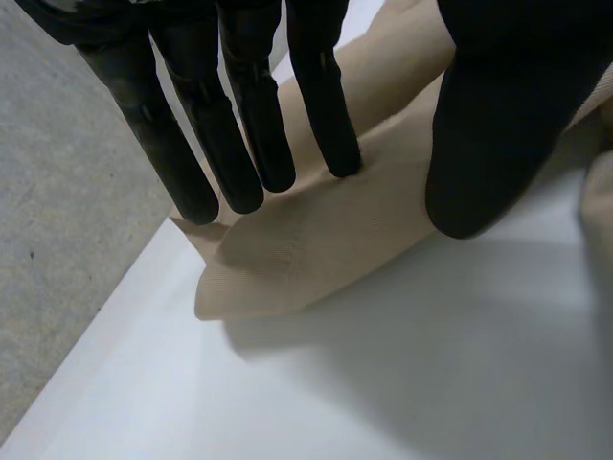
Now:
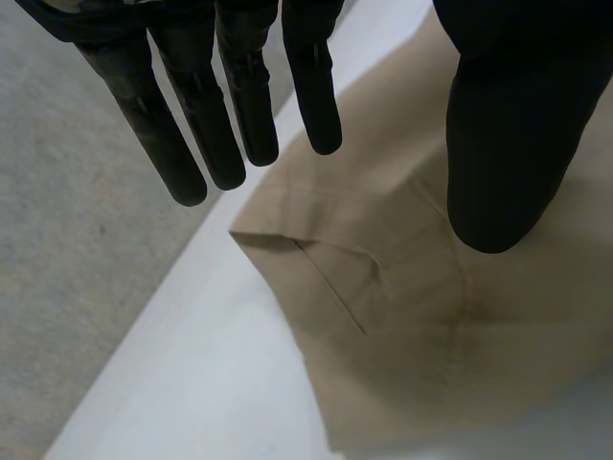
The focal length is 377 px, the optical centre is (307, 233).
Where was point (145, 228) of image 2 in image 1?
[81, 252]
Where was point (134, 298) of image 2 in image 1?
[68, 327]
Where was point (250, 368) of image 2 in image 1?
[176, 405]
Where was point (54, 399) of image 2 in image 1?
out of view
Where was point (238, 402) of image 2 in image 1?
[160, 444]
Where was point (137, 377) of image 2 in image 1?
[62, 416]
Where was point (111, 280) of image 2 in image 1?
[41, 308]
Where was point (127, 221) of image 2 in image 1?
[61, 245]
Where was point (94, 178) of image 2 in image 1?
[23, 199]
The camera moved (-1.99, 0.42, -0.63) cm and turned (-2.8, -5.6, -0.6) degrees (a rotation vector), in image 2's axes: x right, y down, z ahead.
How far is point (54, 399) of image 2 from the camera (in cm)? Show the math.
Same point in image 1: out of view, so can't triangulate
Depth by eye ≈ 45.8 cm
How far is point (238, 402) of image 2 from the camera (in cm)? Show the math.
Same point in image 1: (160, 444)
Lens distortion: small
Corrected for the turn = (160, 444) rotated by (2.8, 5.6, 0.6) degrees = (202, 413)
Disparity in x = 202 - 238 = -36 px
Pixels from centre = 202 - 307 = -105 px
Depth = (focal length * move right - pixels from centre * move ahead) / disparity = (377 * (-1.99) - (-105) * (-0.63)) / (-36) = (-750.23 - 66.15) / (-36) = -816.38 / (-36) = 22.7 cm
